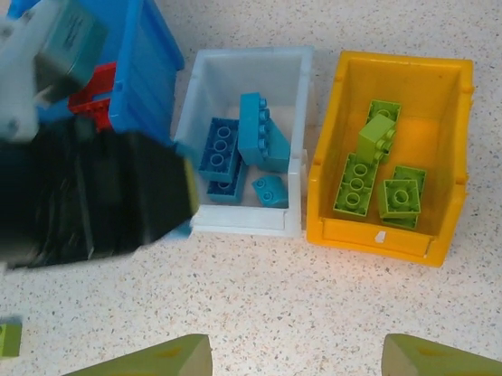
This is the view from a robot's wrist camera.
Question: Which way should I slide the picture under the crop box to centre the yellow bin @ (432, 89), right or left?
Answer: left

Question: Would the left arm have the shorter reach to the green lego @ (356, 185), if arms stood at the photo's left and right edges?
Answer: no

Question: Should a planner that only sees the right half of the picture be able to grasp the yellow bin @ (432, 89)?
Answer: yes

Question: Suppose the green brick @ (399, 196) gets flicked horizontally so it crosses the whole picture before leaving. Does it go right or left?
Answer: left

